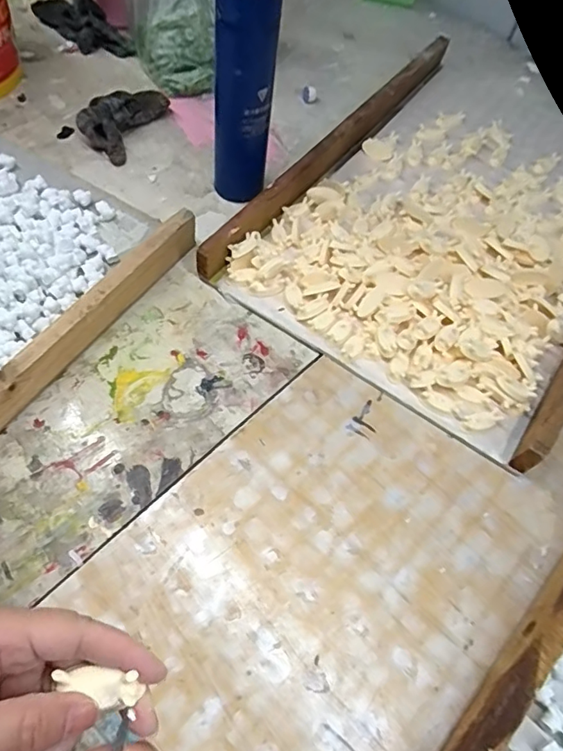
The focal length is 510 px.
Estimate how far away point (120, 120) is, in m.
0.659
